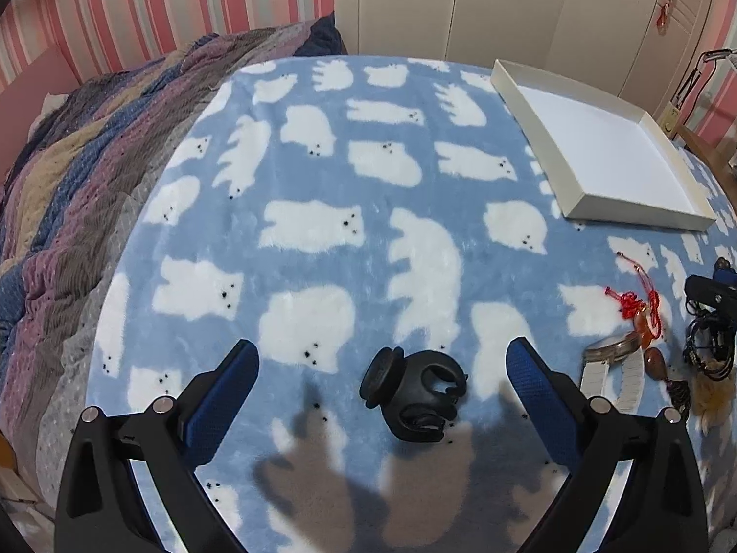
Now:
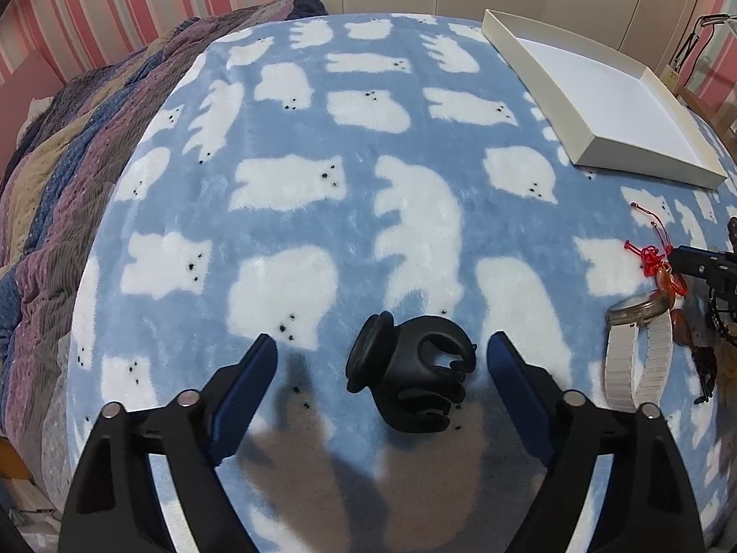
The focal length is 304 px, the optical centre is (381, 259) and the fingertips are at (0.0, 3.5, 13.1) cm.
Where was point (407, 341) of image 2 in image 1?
[412, 369]
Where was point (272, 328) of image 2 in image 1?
[298, 353]
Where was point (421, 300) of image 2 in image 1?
[424, 336]
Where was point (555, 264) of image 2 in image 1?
[539, 308]
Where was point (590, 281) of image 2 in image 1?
[571, 323]
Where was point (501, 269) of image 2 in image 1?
[492, 312]
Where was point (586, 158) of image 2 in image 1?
[576, 212]
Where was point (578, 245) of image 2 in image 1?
[562, 291]
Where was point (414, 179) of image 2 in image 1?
[423, 231]
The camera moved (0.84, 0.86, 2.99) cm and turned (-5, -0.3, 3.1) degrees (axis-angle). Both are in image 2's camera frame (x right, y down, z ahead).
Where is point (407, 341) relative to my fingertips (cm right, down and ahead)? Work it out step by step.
Same point in image 1: (412, 369)
Lens distortion: too large to triangulate
Depth by eye ≈ 11.0 cm
Right of the camera = (x - centre x) * depth / focal length = (407 - 381) * 11.0 / 304 = 0.9 cm
Down from the camera = (y - centre y) * depth / focal length = (341 - 259) * 11.0 / 304 = 3.0 cm
Offset = (right, down, depth) - fingertips = (0.9, 3.0, 11.0) - (0.0, 3.5, 13.1) = (0.9, -0.5, -2.1) cm
If I closed now, would that point be between the fingertips? yes
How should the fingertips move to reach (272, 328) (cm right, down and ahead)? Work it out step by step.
Same point in image 1: (298, 353)
Lens distortion: small
Without the rotation = (298, 353) rotated by (5, 0.3, -3.1) degrees = (306, 329)
Parallax in x = 306 - 272 = 34 px
Pixels from centre = 306 - 381 = -75 px
Depth = (focal length * move right - pixels from centre * move ahead) / parallax = (304 * 0.84 - (-75) * 2.99) / 34 = (255.36 - (-224.25)) / 34 = 479.61 / 34 = 14.1 cm
Right of the camera ≈ -5.4 cm
Down from the camera ≈ 3.4 cm
Offset = (right, down, depth) - fingertips = (-5.4, 3.4, 14.1) - (0.0, 3.5, 13.1) = (-5.4, -0.1, 1.0) cm
If I closed now, would that point be between the fingertips? no
